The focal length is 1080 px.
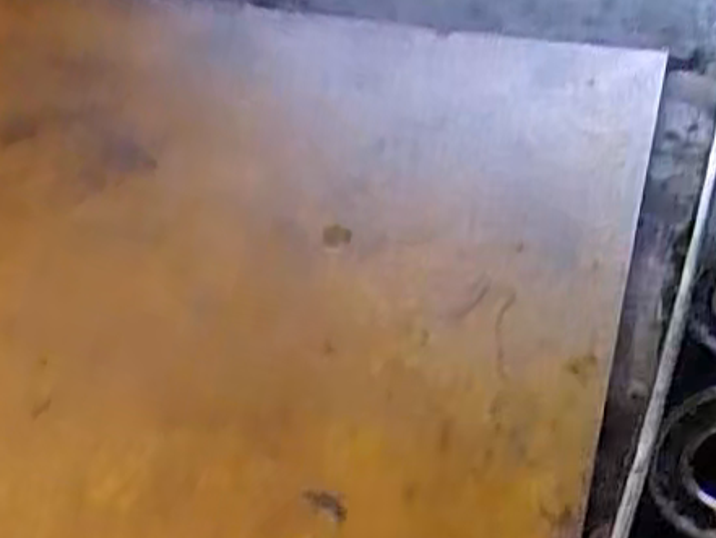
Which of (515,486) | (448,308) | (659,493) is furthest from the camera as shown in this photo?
(448,308)

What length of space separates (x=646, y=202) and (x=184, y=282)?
0.476m

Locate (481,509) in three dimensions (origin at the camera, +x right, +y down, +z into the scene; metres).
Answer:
(0.099, 0.192, 0.857)

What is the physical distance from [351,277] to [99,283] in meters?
0.327

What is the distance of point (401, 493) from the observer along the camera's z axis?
0.867m

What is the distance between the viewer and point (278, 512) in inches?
34.37

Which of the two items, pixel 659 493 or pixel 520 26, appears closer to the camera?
pixel 659 493

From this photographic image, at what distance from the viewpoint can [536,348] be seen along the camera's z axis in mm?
951

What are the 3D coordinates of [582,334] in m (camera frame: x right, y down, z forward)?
(0.198, 0.057, 0.944)

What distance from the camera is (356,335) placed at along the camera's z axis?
3.408ft

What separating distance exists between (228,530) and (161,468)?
0.087m

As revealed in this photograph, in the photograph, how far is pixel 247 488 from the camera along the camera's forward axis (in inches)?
34.89

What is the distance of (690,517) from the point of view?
664 mm

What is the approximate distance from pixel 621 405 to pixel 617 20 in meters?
0.665

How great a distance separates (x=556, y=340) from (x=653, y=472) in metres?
0.295

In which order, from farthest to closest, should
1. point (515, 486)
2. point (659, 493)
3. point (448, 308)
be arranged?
point (448, 308), point (515, 486), point (659, 493)

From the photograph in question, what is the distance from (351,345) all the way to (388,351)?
0.142ft

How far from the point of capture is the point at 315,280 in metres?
1.085

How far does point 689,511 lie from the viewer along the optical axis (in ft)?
2.179

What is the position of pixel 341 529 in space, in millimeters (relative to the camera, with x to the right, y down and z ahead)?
(-13, 208, 864)

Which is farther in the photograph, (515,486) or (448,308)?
(448,308)

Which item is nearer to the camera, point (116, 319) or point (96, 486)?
point (96, 486)

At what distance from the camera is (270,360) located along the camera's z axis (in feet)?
3.523
